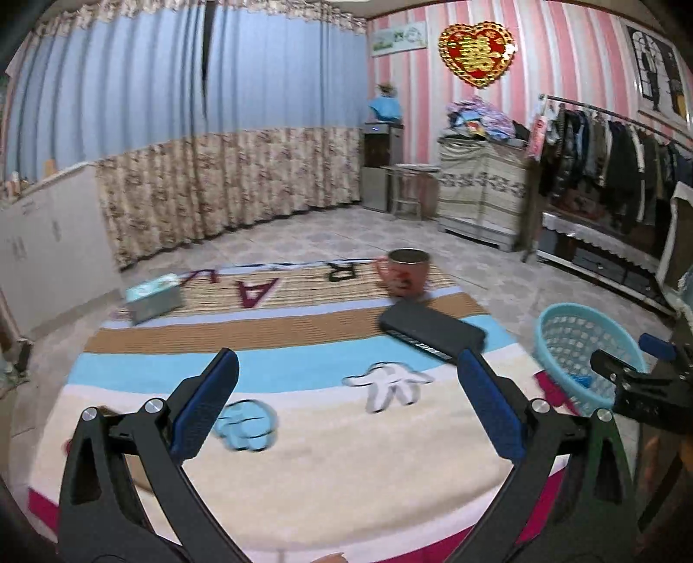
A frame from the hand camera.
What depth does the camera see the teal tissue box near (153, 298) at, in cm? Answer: Maybe 39.2 cm.
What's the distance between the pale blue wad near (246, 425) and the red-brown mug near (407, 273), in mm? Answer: Looks like 326 mm.
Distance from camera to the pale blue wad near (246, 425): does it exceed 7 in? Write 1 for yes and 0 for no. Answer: 1
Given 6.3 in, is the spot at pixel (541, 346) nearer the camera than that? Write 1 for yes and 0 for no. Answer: 0
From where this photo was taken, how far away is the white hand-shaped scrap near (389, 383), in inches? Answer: 11.7 in, roughly.
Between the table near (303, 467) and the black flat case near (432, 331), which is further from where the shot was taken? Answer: I'd go with the black flat case.
